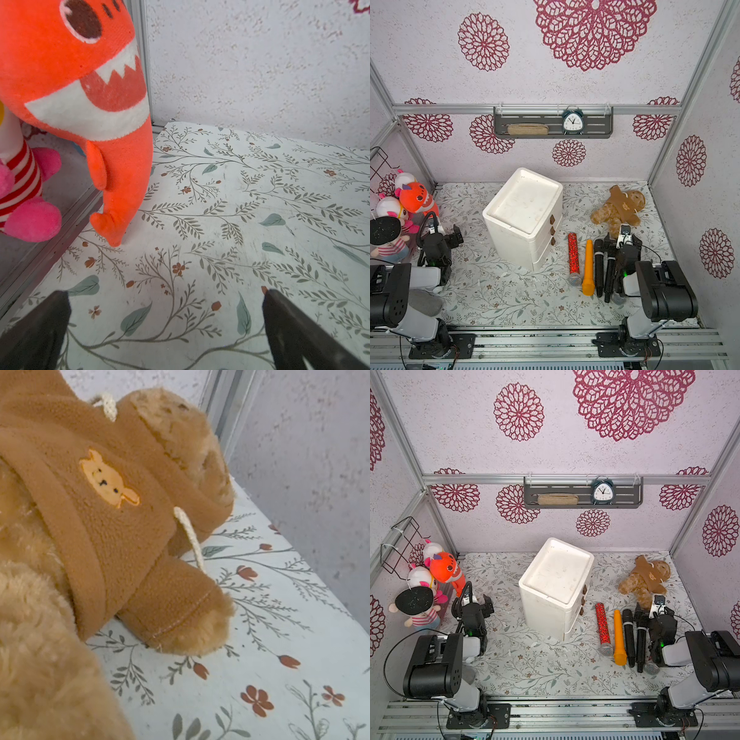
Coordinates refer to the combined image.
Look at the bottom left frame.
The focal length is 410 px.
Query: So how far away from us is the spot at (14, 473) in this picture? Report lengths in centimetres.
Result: Approximately 18.3 cm.
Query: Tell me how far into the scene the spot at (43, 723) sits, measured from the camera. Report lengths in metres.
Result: Approximately 0.093 m.
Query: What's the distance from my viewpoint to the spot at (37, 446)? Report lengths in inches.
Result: Approximately 8.0 in.
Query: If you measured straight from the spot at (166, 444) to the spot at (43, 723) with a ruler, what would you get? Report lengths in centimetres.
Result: Approximately 17.8 cm.
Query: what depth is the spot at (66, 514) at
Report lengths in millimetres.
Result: Approximately 183 mm.
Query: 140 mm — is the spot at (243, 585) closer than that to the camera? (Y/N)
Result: N.
